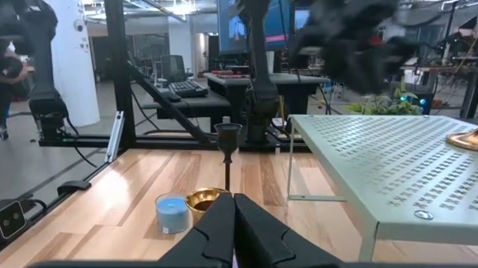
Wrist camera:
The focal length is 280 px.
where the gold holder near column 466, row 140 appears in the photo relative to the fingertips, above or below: above
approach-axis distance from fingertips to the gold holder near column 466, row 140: 0.182 meters
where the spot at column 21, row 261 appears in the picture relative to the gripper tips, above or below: below
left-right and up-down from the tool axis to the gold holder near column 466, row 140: 0.260 meters right and 0.030 meters down
